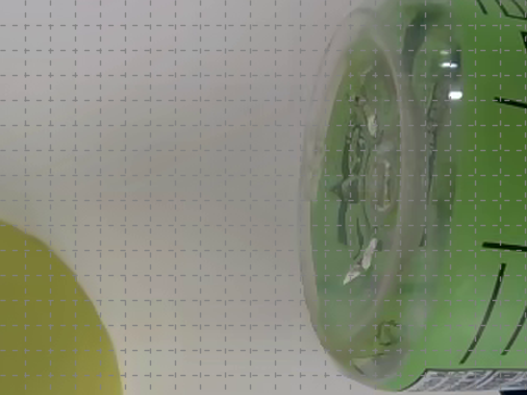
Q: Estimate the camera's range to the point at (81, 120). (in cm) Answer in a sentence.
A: From the lens, the point at (81, 120) is about 26.2 cm away.
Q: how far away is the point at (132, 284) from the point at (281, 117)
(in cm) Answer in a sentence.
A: A straight line from the point at (281, 117) to the point at (132, 284) would be 9.0 cm long.
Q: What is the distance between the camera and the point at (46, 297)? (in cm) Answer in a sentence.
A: From the lens, the point at (46, 297) is about 25.0 cm away.
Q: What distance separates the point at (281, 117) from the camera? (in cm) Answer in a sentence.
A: The estimated depth of the point at (281, 117) from the camera is 24.6 cm.
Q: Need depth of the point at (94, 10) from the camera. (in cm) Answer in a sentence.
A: The point at (94, 10) is at a depth of 25.6 cm.
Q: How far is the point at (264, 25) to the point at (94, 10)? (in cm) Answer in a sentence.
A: The vector from the point at (264, 25) to the point at (94, 10) has a length of 6.7 cm.
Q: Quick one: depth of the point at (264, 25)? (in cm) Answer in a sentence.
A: From the look of it, the point at (264, 25) is 24.3 cm from the camera.
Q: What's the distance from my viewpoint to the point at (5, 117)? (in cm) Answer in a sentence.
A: The point at (5, 117) is at a depth of 26.8 cm.
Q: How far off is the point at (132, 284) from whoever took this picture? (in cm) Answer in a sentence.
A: Measured from the camera, the point at (132, 284) is 26.5 cm away.
